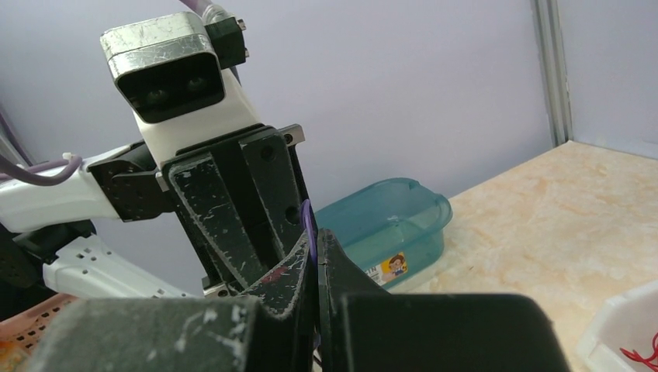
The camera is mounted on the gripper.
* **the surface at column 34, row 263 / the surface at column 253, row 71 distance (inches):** 17.1
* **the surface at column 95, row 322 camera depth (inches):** 1.2
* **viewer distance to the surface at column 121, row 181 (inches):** 10.6
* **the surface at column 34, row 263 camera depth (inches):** 15.0
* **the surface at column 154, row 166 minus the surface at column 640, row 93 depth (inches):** -12.5
